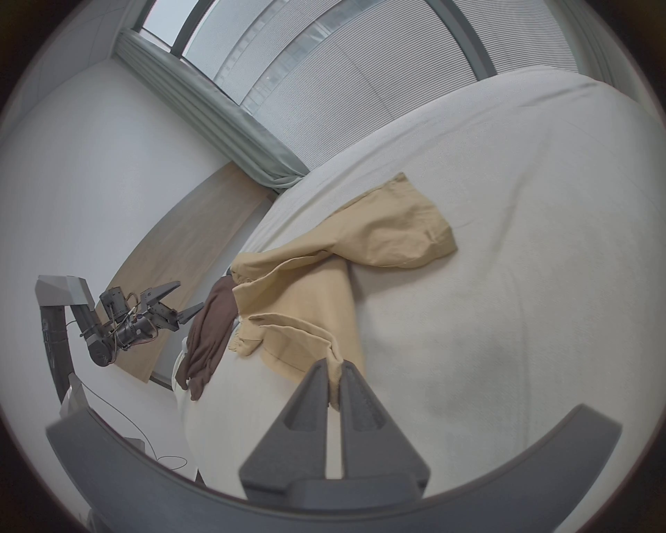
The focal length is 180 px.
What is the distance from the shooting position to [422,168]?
0.281 m

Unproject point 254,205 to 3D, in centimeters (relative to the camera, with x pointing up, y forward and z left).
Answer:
(44.0, 117.9, 56.1)

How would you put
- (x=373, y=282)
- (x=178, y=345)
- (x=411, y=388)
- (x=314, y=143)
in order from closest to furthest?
(x=411, y=388), (x=373, y=282), (x=178, y=345), (x=314, y=143)

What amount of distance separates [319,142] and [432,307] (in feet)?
4.269

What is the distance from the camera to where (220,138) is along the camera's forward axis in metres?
0.951

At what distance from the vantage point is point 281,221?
728 millimetres

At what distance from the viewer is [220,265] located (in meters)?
0.937

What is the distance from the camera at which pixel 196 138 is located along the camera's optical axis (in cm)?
94.1

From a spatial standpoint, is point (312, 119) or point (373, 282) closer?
point (373, 282)

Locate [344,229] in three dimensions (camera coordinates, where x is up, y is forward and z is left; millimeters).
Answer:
(42, 198, -13)

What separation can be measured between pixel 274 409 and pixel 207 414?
23.6 centimetres

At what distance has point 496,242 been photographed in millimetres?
127

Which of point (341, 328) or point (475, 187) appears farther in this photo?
point (475, 187)

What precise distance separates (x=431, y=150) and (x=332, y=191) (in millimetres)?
308

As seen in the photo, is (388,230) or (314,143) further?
(314,143)

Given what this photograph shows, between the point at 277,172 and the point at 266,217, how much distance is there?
1.196 ft

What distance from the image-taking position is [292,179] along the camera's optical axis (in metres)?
1.212

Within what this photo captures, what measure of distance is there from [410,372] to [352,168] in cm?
59.1

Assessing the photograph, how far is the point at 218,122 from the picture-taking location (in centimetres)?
88.0

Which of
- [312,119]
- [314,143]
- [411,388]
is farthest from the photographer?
[314,143]

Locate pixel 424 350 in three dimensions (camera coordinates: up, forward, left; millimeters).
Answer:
(-66, 125, -72)

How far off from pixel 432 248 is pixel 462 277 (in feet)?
0.128

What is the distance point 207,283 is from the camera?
0.864 m
